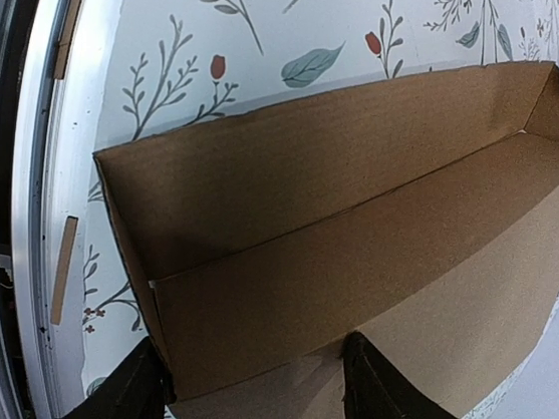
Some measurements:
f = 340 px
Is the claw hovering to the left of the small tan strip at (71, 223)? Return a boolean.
false
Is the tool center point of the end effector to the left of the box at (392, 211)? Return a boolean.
true
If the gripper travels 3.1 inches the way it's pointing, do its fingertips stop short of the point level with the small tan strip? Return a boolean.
false
